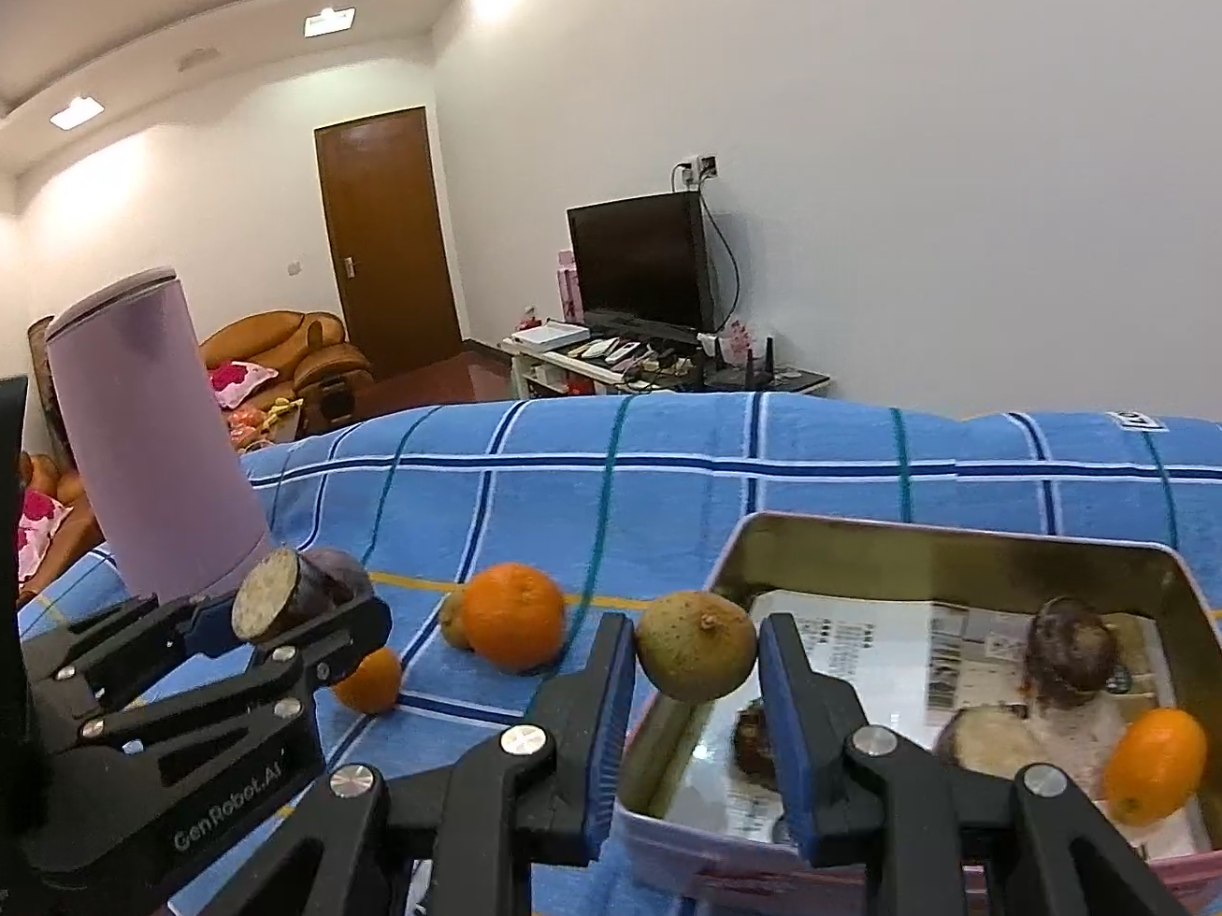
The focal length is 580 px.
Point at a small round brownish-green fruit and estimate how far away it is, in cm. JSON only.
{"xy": [697, 642], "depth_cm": 11.6}
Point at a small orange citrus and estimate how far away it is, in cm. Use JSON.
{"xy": [370, 689], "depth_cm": 21.0}
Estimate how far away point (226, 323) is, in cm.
302.4
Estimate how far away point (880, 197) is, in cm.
123.6
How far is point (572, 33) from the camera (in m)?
1.876
